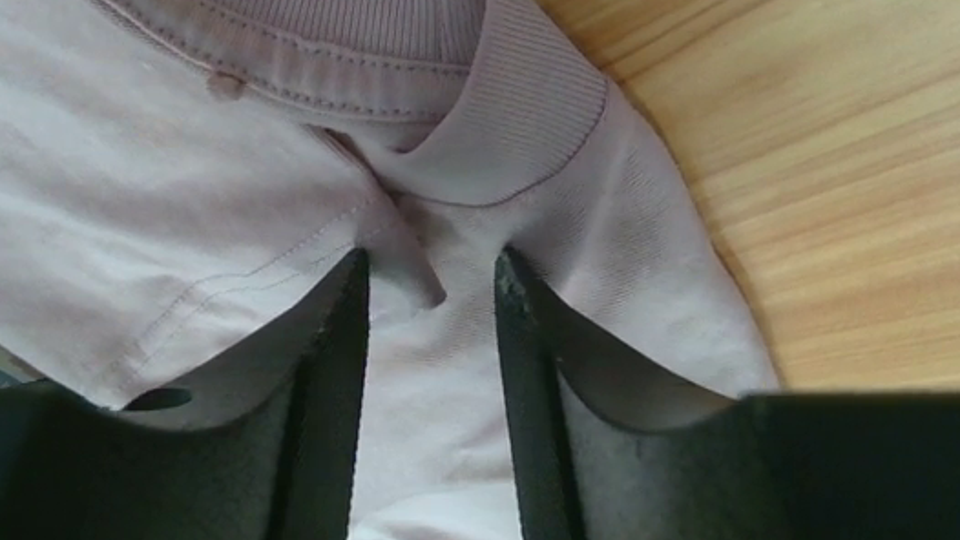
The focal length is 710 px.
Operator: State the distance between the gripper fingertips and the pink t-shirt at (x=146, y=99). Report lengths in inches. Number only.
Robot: 2.7
